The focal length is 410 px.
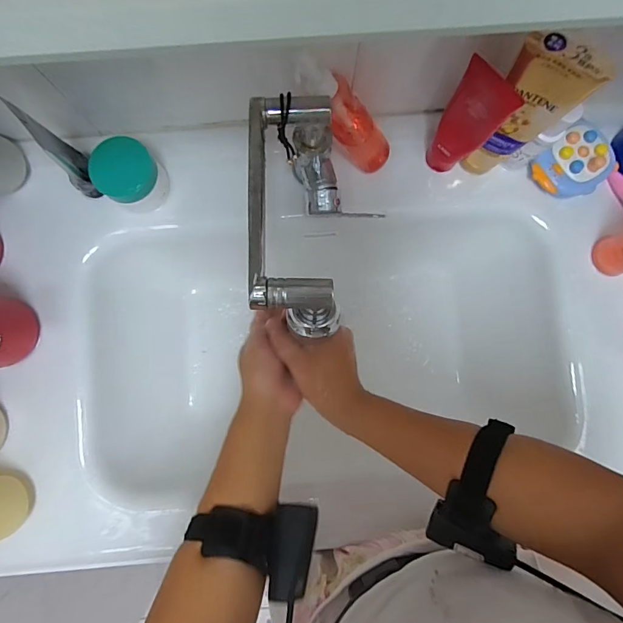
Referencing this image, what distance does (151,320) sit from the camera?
0.549 meters

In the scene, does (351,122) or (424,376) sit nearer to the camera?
(351,122)

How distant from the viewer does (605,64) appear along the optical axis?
0.316 meters

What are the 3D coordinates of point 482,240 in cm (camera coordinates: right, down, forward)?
(22.9, -9.6, 55.3)

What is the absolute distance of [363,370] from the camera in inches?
24.28

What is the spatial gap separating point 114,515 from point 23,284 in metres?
0.300

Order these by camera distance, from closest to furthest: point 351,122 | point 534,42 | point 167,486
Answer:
point 534,42, point 351,122, point 167,486

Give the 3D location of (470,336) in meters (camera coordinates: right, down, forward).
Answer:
(0.223, 0.034, 0.575)

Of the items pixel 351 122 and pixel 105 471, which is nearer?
pixel 351 122

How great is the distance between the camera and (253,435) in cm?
37.9

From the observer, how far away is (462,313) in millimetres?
581

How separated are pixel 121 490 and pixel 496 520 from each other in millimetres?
433

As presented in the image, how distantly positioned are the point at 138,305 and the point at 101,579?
50.3 centimetres

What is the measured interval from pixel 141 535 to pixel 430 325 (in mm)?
471

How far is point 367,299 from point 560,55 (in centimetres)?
36.3

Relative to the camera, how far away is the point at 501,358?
54.9cm

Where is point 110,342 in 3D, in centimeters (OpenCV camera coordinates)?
(-25.1, 3.8, 51.4)

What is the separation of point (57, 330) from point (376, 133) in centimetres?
43.9

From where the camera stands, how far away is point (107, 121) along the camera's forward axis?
47.2cm

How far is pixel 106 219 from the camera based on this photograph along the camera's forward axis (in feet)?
1.645

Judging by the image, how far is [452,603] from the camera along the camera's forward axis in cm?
28.8

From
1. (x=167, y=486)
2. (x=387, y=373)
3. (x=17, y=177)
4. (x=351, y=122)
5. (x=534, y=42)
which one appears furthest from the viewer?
(x=387, y=373)

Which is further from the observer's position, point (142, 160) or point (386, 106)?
point (386, 106)
